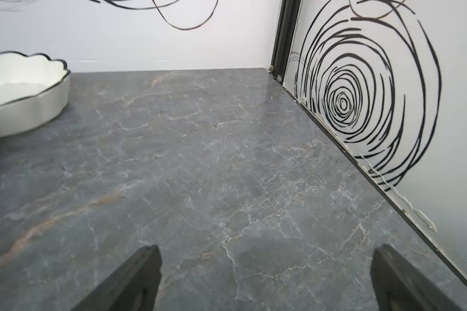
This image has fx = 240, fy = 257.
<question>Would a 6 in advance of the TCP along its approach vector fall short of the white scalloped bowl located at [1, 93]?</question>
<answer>Yes</answer>
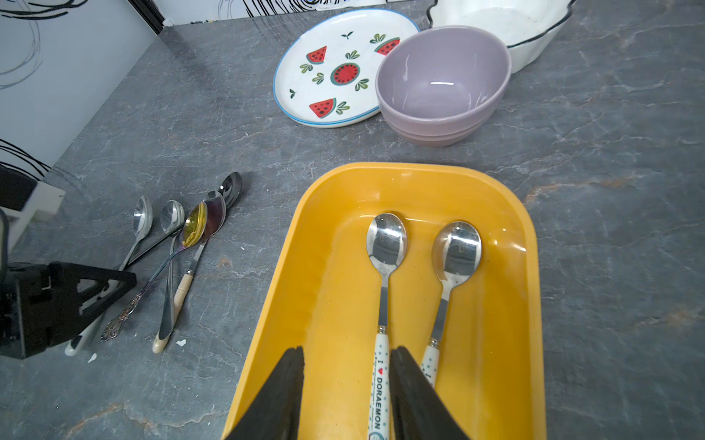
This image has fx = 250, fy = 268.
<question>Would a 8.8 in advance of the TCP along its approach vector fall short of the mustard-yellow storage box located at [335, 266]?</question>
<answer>No</answer>
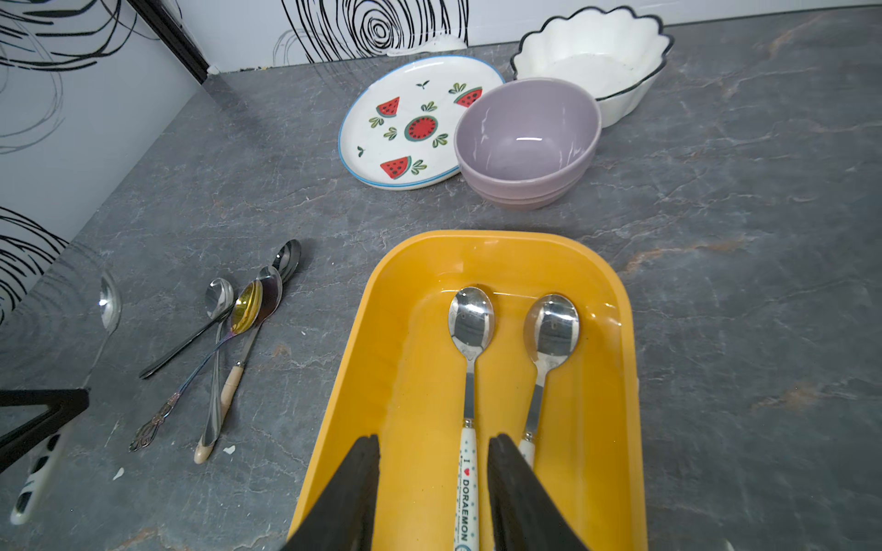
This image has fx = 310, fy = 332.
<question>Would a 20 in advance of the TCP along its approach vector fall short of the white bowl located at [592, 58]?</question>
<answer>No</answer>
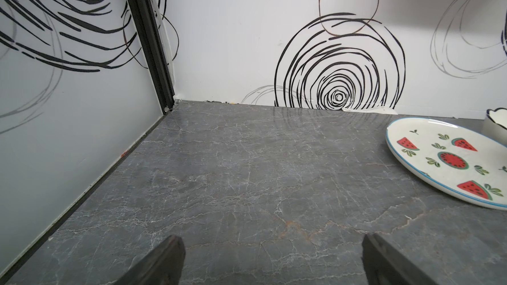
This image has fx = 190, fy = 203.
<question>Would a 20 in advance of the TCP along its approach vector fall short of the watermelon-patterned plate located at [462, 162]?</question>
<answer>No</answer>
